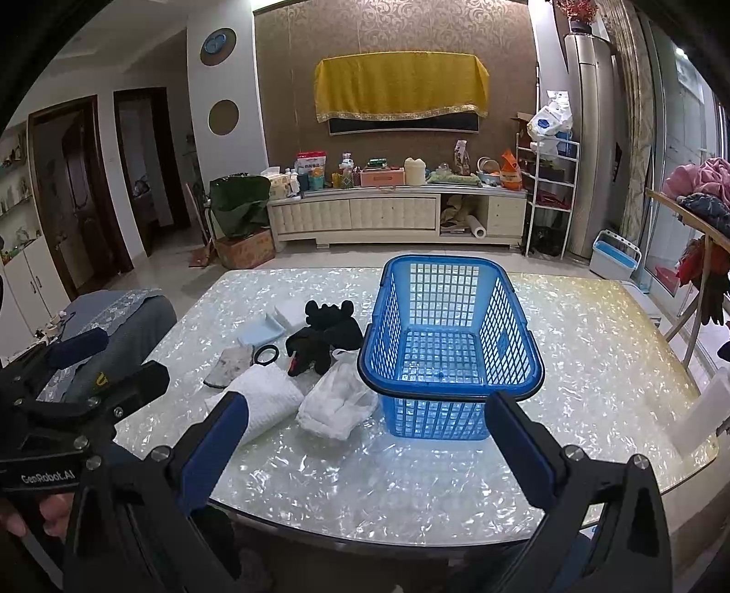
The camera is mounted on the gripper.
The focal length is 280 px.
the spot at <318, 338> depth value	42 centimeters
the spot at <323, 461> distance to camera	29 centimeters
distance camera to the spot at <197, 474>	6 centimeters
